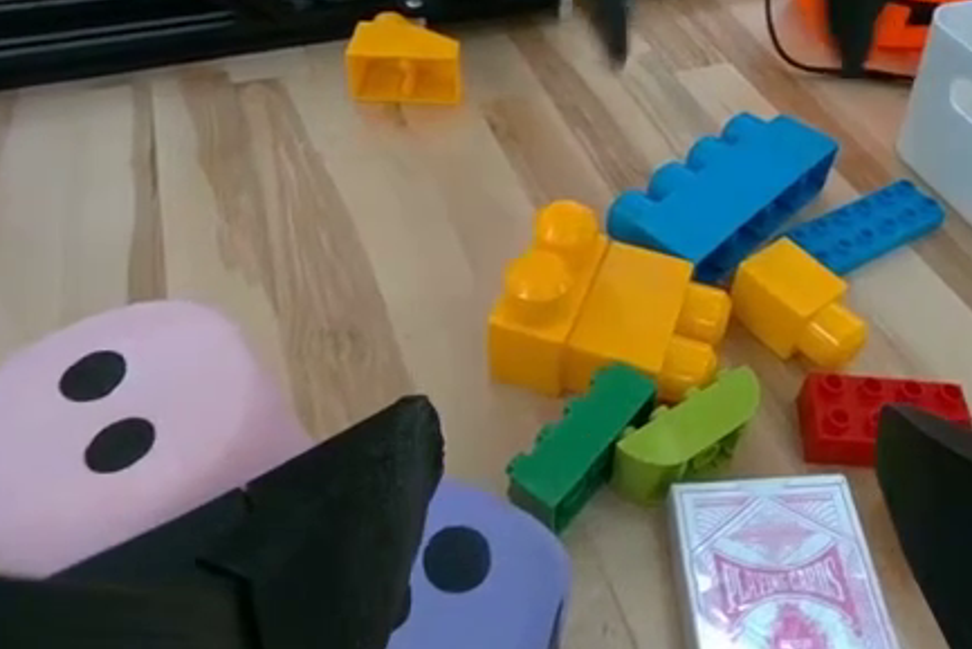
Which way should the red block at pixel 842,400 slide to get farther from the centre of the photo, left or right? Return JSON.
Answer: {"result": "right"}
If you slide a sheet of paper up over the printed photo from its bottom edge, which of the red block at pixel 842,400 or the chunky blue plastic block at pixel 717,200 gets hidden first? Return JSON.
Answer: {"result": "the red block"}
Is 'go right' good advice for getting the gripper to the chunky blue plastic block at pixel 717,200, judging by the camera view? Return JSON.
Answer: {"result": "yes"}
